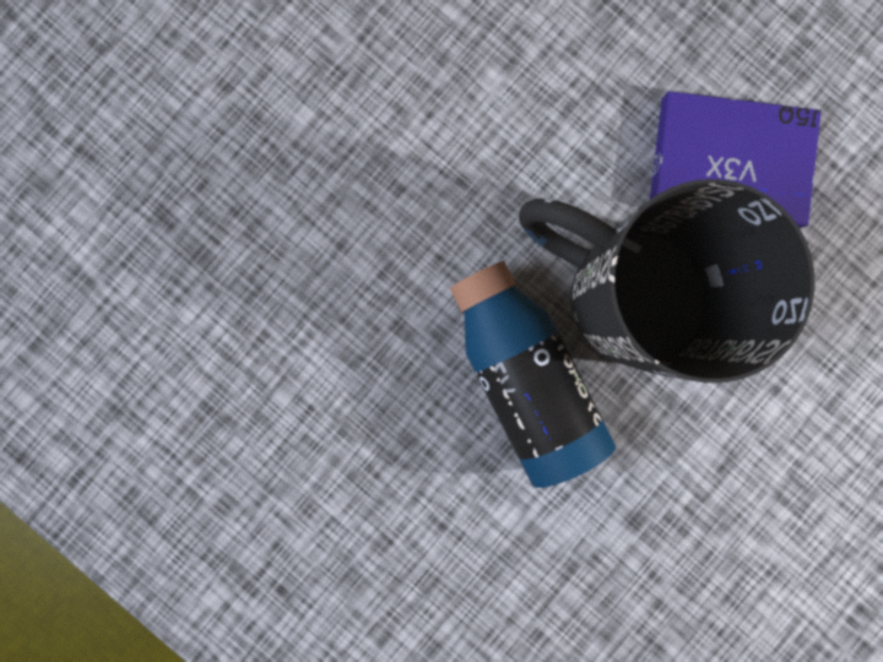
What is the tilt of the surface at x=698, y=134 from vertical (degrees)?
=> 90 deg
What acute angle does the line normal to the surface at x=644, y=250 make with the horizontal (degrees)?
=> 90 deg
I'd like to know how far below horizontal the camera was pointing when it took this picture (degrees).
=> 89 deg
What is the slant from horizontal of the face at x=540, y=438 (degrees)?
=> 27 deg
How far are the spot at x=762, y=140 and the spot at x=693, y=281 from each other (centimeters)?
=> 7.8 cm
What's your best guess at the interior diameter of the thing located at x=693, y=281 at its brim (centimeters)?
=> 7.5 cm
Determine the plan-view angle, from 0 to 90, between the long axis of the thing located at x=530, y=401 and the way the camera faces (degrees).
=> 27 deg
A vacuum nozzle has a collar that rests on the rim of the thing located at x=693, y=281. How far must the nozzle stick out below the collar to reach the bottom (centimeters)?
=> 9.4 cm
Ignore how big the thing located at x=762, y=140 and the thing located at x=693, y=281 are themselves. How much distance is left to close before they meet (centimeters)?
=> 1.1 cm
